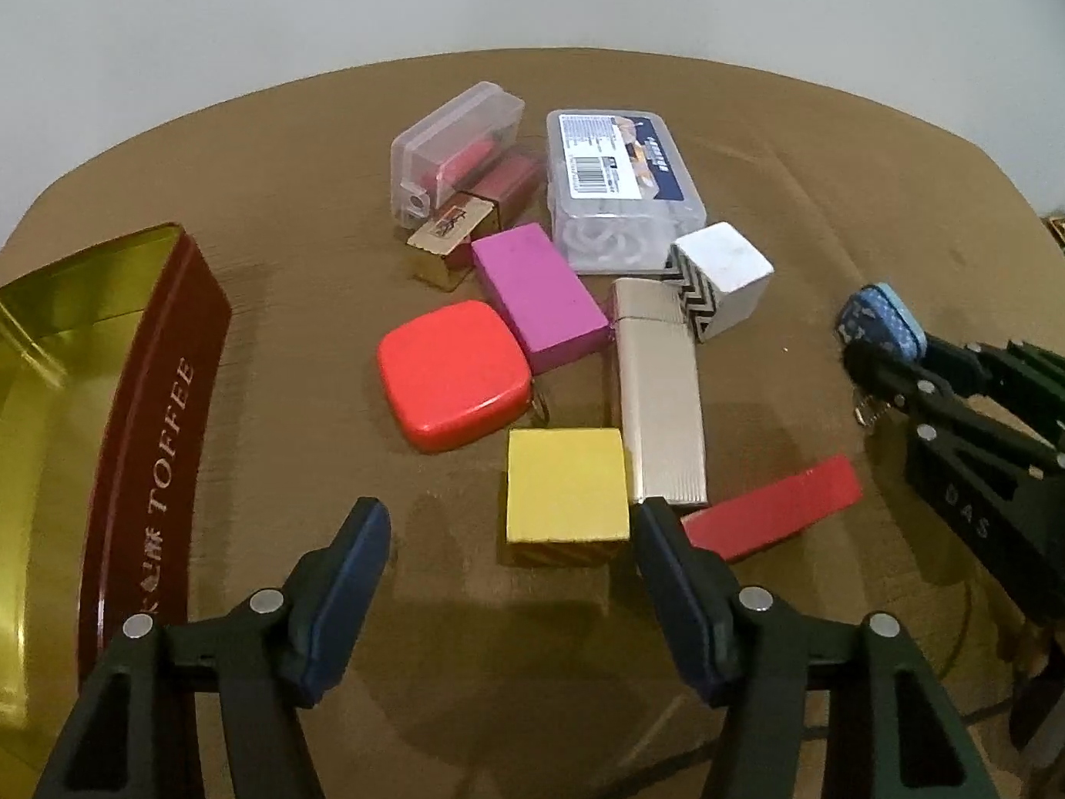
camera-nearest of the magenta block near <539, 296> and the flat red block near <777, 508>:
The flat red block
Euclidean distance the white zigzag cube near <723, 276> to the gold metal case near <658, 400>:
5.5 cm
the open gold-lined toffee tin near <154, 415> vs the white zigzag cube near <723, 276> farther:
The white zigzag cube
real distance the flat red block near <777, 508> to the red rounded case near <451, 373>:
11.6 cm
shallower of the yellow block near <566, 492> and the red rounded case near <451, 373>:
The yellow block
